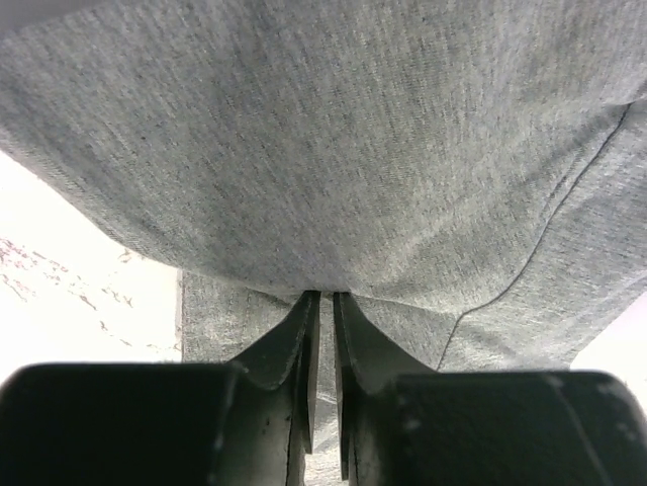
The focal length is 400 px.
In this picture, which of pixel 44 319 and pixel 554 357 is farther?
pixel 554 357

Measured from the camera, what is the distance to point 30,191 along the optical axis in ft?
0.356

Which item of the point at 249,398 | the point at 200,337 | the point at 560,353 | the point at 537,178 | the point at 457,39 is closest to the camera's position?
the point at 249,398

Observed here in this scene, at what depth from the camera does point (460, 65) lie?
0.090 metres

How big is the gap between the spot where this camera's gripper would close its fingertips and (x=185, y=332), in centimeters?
5.5

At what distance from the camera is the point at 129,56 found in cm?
8.0

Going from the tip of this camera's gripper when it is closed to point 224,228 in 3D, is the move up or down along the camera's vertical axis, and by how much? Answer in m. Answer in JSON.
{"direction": "up", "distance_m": 0.023}

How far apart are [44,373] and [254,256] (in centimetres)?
8.2

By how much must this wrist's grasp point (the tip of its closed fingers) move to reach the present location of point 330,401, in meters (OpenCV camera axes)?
(0.002, 0.051, 0.027)

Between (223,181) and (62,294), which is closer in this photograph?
(223,181)

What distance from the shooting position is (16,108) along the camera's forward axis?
81mm

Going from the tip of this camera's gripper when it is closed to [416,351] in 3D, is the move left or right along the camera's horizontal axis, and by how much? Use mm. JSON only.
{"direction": "right", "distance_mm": 38}

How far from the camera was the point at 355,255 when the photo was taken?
0.126 metres

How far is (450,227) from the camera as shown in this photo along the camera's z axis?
0.129 metres

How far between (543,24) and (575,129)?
1.52 inches

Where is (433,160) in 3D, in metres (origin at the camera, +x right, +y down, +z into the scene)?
(0.028, -0.023, 0.107)

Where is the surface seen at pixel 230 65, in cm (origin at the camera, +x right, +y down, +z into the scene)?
(-2.1, -3.9, 8.5)

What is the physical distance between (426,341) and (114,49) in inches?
5.60

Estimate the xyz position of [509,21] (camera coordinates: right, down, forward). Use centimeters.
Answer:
(3.9, -4.9, 8.6)

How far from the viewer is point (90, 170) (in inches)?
3.51

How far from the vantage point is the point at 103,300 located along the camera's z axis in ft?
0.442

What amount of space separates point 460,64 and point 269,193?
56 millimetres

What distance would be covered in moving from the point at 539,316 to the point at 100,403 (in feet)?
0.527

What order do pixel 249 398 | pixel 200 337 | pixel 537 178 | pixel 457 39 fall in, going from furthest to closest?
1. pixel 200 337
2. pixel 537 178
3. pixel 457 39
4. pixel 249 398

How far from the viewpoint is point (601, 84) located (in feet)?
0.339

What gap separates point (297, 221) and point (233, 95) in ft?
0.125

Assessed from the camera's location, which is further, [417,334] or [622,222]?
[417,334]
